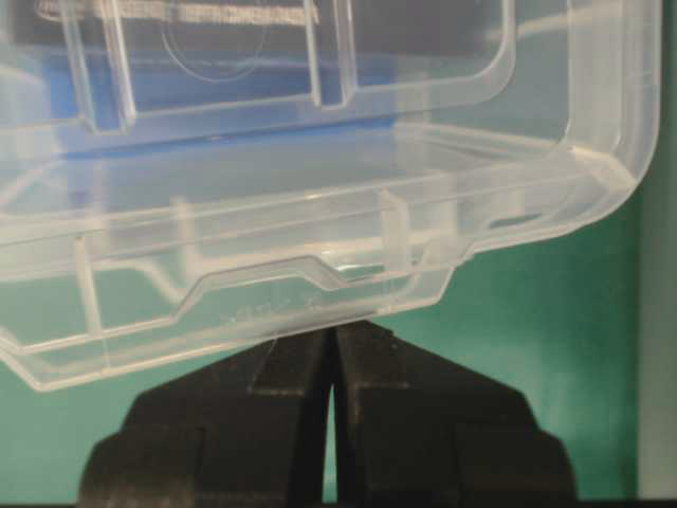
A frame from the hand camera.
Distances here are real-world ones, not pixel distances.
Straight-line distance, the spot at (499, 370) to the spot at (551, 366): 2.9cm.
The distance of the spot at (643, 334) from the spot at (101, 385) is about 29.3cm.
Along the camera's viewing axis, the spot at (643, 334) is 38.6cm out.
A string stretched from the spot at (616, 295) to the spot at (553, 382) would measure 5.9cm.
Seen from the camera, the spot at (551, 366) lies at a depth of 38.5cm.
